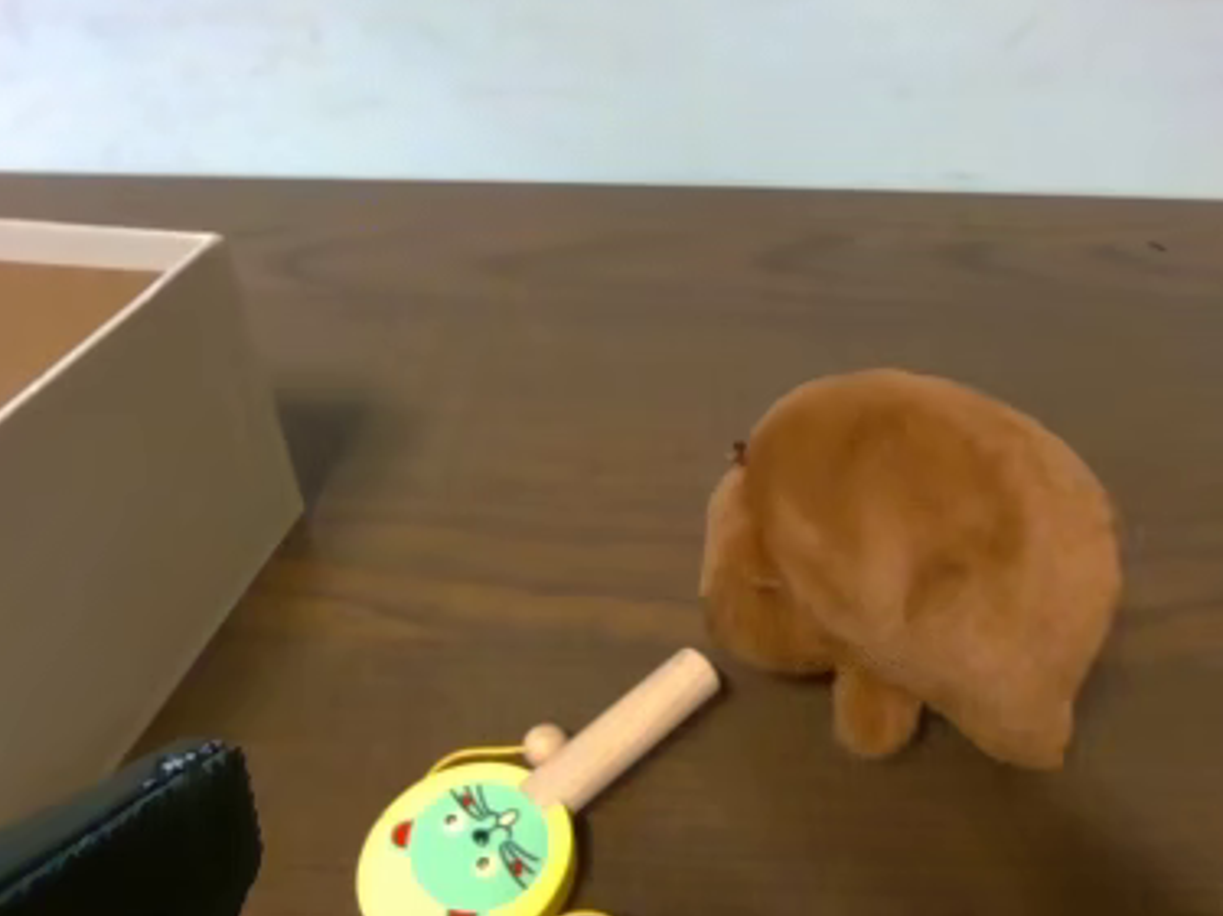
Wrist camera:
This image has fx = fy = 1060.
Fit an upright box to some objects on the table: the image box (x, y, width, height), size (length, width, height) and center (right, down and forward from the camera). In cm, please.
- brown plush toy: [701, 368, 421, 401]; [10.2, 4.7, 8.6]; [7.1, 3.2, 26.3] cm

